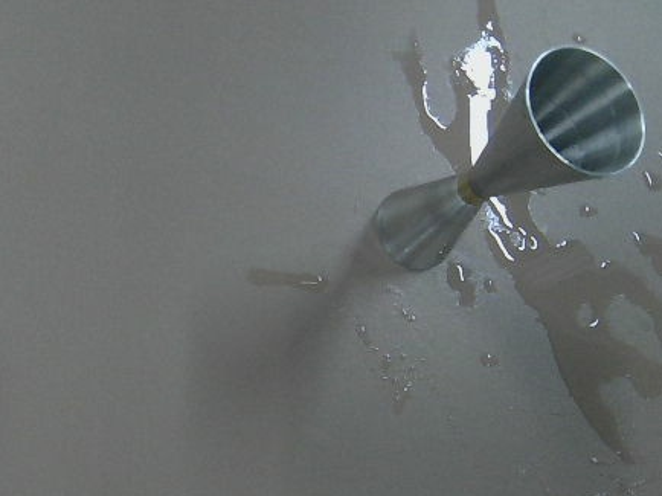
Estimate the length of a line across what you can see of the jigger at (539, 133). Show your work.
Real size ≈ 12.4 cm
Edges: (374, 217), (630, 87)
Size in pixels = sqrt((630 - 374)^2 + (217 - 87)^2) = 287 px
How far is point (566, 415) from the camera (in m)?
0.34
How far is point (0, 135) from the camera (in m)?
0.30
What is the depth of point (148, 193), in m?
0.31
